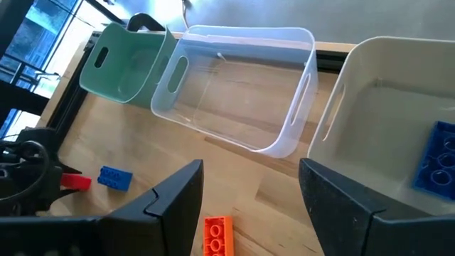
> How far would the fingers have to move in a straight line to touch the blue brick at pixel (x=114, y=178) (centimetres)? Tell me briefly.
Close to 37.1 cm.
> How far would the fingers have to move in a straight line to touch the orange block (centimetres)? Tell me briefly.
Close to 21.2 cm.
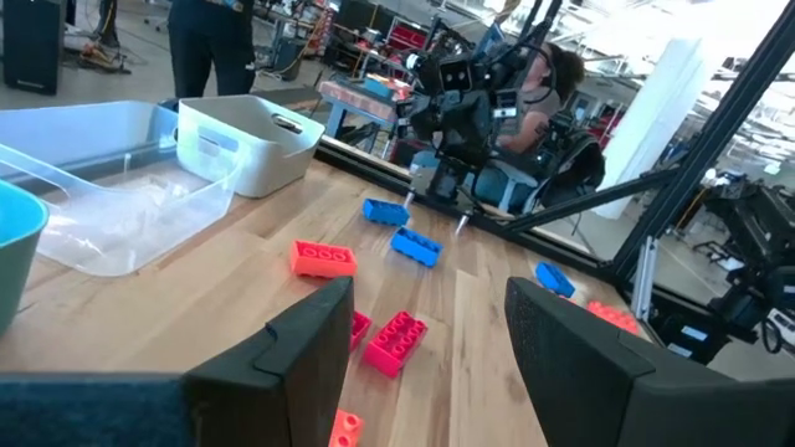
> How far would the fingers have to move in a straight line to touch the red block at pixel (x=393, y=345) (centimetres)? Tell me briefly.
Close to 24.4 cm.
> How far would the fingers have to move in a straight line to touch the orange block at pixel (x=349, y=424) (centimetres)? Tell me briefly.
Close to 18.1 cm.
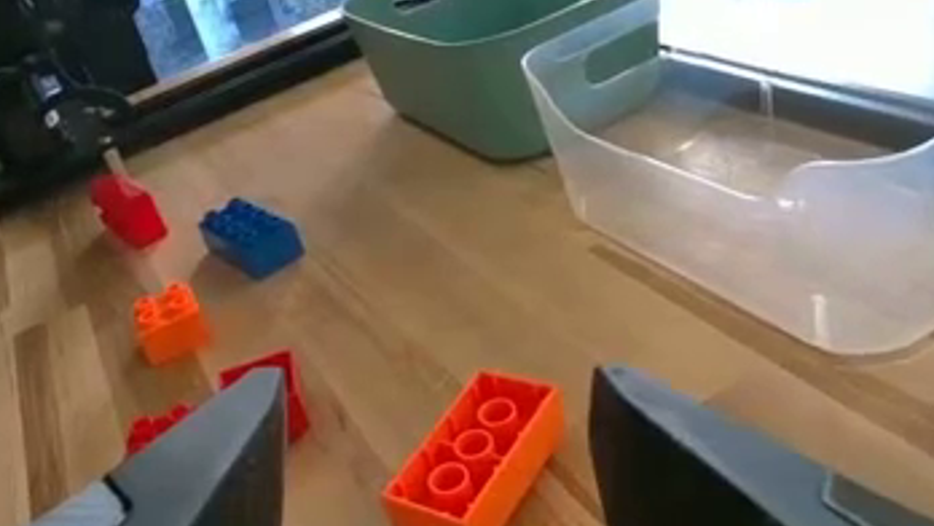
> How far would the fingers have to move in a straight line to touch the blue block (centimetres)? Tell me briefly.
Close to 37.5 cm.
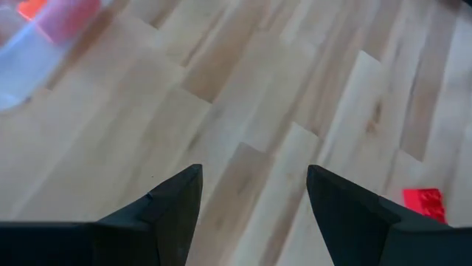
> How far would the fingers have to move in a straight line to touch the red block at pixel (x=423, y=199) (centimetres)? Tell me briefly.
Close to 28.0 cm.
